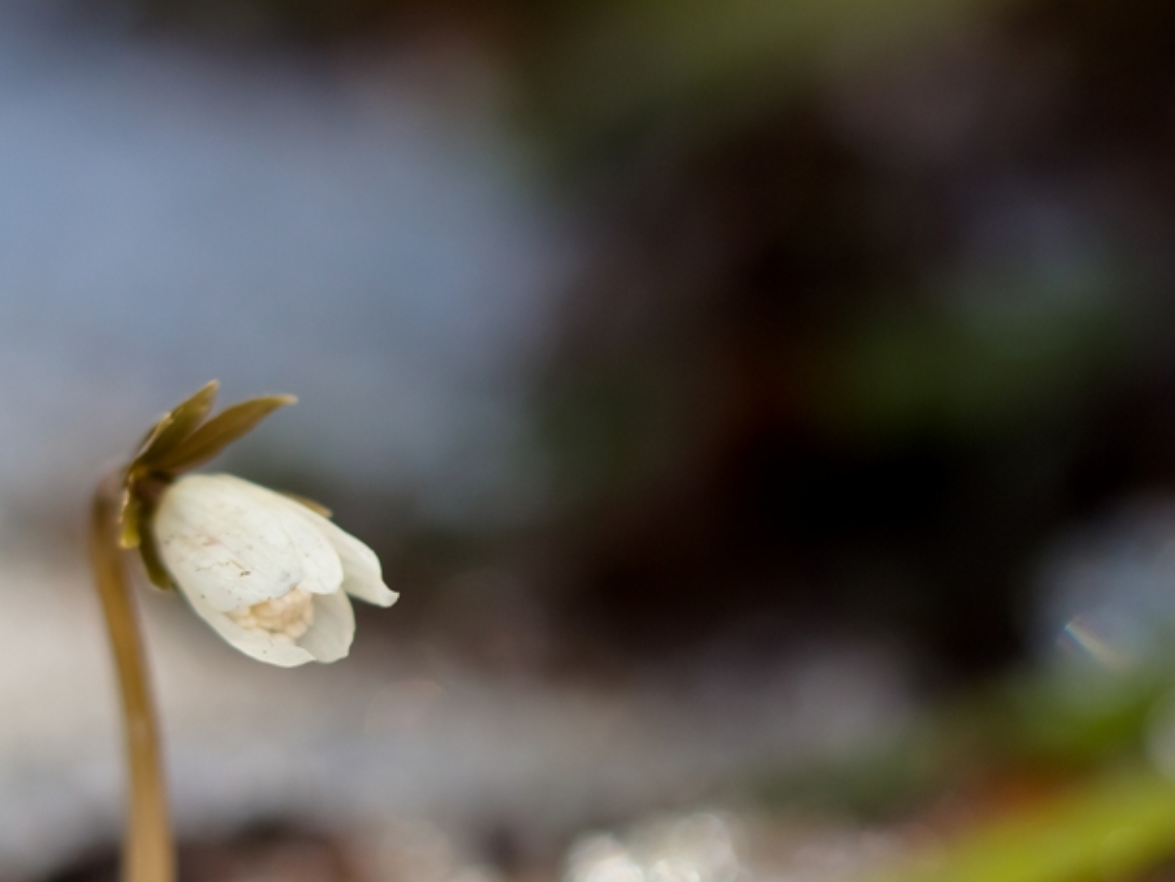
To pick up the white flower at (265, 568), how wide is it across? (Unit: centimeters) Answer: 1.1 centimeters
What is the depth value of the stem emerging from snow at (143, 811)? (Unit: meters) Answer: 0.177 meters
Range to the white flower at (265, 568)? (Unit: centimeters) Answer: 16.6 centimeters
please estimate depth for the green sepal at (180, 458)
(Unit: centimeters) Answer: 17.4 centimeters
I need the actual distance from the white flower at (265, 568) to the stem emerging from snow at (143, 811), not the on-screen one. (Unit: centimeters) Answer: 2.4 centimeters
